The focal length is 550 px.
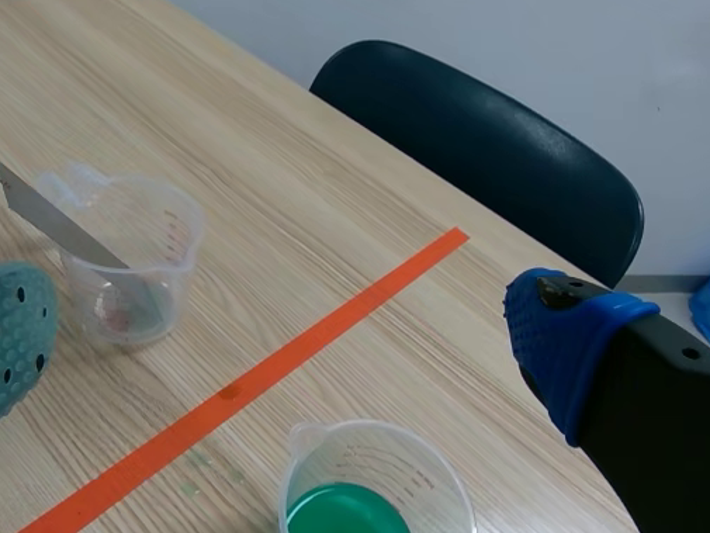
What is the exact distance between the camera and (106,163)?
51.0 cm

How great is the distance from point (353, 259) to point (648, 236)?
4.464ft

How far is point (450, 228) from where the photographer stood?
0.572 meters

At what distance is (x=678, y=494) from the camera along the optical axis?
0.074m

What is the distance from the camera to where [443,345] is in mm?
455

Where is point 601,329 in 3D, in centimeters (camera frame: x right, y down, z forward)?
(3.8, 1.0, 8.7)

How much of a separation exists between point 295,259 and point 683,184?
1.330 m

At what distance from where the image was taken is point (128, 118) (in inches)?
22.46

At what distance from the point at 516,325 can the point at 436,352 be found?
341 millimetres

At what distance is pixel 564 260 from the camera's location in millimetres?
579

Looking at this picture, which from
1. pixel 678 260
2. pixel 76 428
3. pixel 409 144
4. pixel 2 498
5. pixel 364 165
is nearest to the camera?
pixel 2 498

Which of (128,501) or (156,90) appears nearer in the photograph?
(128,501)

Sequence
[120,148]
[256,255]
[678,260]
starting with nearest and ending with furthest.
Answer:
[256,255] → [120,148] → [678,260]

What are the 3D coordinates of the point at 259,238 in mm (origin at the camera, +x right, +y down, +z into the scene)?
(-86, -25, 491)

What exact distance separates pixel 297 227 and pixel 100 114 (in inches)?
9.86

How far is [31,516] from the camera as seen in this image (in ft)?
0.940

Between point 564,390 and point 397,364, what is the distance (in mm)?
335

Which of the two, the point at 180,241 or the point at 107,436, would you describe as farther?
the point at 180,241

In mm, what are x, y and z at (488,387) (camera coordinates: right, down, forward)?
(104, 95, 435)

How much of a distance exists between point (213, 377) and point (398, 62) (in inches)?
18.66

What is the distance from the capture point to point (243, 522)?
313mm

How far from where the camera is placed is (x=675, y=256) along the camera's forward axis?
1.676 meters

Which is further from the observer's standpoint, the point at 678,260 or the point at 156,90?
the point at 678,260
